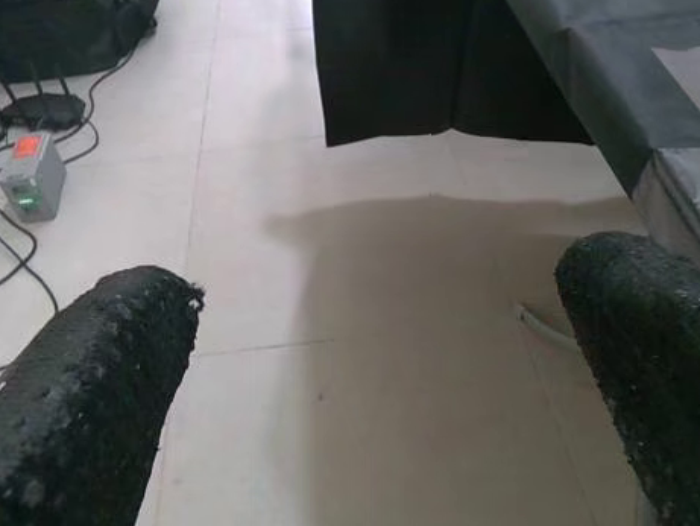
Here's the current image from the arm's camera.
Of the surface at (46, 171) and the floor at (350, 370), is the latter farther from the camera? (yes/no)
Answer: no
